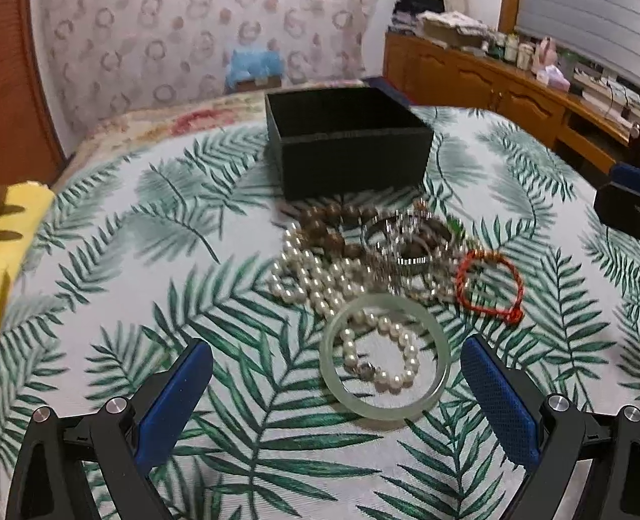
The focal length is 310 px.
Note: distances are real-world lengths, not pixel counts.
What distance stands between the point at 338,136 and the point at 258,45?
2.030m

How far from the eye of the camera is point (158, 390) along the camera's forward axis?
2.98 inches

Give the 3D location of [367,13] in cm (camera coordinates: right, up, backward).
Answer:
(30.8, 174.2, -164.6)

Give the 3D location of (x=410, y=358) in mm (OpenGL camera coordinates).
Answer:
(48, -54, -155)

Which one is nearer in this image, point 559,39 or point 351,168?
point 351,168

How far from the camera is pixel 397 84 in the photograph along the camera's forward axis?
1.946 m

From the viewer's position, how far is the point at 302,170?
0.742ft

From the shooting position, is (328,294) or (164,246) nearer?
(328,294)

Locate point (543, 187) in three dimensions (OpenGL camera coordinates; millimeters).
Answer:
(256, 83, -278)

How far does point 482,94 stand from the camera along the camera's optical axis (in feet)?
4.146

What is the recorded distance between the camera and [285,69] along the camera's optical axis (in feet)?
6.019

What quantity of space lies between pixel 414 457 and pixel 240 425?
3.43 inches

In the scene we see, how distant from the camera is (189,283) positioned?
7.67 inches

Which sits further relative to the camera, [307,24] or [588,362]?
[307,24]

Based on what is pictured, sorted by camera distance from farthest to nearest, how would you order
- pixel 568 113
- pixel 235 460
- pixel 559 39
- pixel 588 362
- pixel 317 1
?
1. pixel 317 1
2. pixel 559 39
3. pixel 568 113
4. pixel 588 362
5. pixel 235 460

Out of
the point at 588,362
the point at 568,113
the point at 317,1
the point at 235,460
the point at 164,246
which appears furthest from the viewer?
the point at 317,1

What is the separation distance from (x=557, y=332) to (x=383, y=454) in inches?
5.67

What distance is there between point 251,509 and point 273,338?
0.096 meters

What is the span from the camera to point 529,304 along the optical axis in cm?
17.9

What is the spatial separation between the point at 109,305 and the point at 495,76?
1.682 metres

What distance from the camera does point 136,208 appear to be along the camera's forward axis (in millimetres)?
251

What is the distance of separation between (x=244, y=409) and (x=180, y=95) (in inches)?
85.30

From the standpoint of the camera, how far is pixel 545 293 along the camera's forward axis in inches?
7.24
